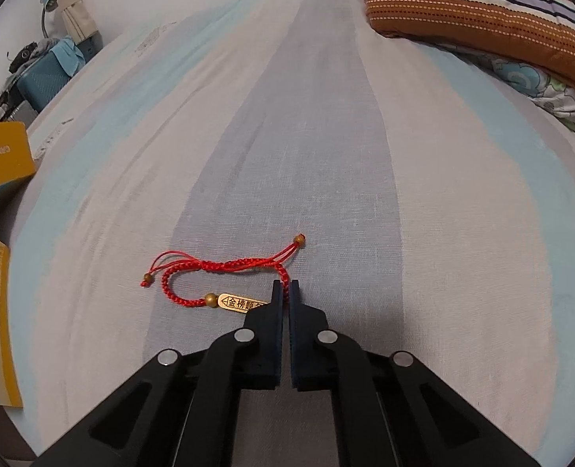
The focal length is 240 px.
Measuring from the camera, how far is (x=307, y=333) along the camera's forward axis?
0.09 metres

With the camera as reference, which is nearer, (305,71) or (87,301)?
(87,301)

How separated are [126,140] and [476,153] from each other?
1.273 ft

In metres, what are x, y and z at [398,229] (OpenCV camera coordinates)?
(0.070, -0.002, 0.143)

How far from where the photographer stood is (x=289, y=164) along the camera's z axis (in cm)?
17.8

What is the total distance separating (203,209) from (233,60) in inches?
12.73

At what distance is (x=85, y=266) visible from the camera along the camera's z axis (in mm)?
150

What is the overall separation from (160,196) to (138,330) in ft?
0.34

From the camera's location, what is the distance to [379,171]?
169mm

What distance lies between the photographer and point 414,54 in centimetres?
32.2

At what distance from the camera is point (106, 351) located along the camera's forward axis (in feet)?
0.38

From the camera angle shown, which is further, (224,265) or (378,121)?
(378,121)

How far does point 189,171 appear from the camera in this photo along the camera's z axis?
0.19 metres

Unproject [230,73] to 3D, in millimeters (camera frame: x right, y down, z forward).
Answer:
(-85, -237, 297)

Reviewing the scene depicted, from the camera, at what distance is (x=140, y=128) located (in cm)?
24.4

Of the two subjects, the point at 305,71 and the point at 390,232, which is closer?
the point at 390,232

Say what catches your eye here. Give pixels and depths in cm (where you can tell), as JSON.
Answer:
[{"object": "gold tag", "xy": [238, 302], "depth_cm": 12.5}, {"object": "striped pillow", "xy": [478, 15]}, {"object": "red cord bracelet", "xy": [218, 265]}]

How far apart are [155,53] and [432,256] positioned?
776 millimetres
